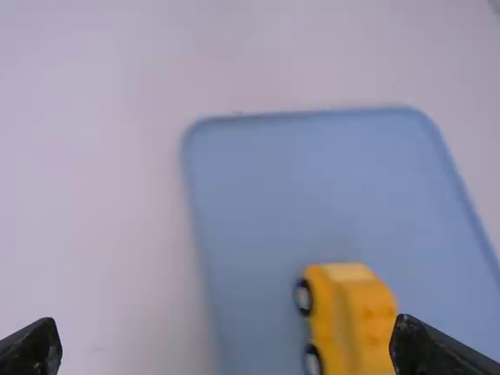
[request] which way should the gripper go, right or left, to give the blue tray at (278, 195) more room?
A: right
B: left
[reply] B: left
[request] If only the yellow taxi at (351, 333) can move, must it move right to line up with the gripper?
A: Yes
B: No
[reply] B: No
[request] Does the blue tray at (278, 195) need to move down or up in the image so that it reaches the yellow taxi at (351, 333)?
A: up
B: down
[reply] B: down
